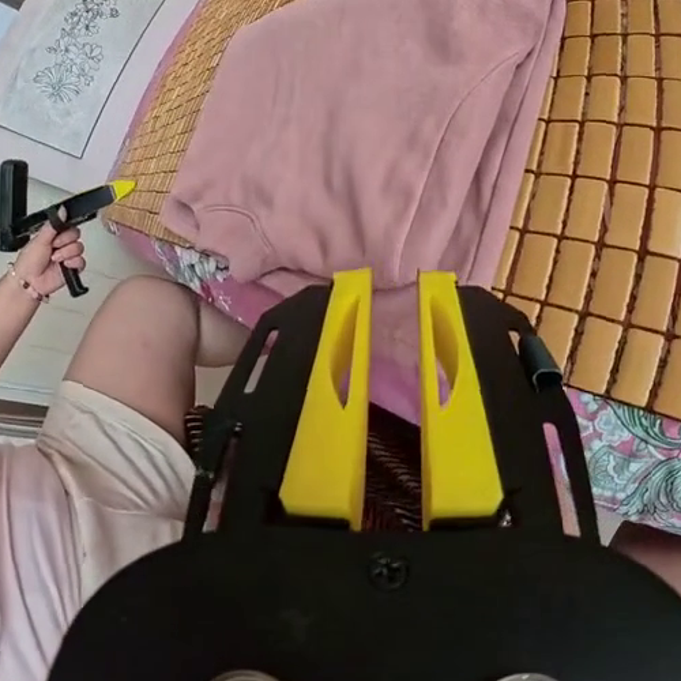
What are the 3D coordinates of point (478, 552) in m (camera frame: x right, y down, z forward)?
(0.019, 0.032, 0.050)

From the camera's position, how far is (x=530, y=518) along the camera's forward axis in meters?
0.057

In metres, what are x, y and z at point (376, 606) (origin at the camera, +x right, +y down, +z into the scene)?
(0.004, 0.037, 0.047)

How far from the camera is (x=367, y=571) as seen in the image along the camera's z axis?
51 millimetres

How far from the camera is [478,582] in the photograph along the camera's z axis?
0.155ft

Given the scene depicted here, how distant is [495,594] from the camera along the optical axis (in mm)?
45

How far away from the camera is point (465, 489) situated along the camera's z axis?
64 millimetres

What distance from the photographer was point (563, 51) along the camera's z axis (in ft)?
0.610

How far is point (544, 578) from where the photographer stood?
1.80 inches

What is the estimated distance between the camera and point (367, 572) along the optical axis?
5.1cm

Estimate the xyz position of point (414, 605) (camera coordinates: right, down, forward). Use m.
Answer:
(0.009, 0.037, 0.046)

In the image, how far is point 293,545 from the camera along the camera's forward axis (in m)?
0.055
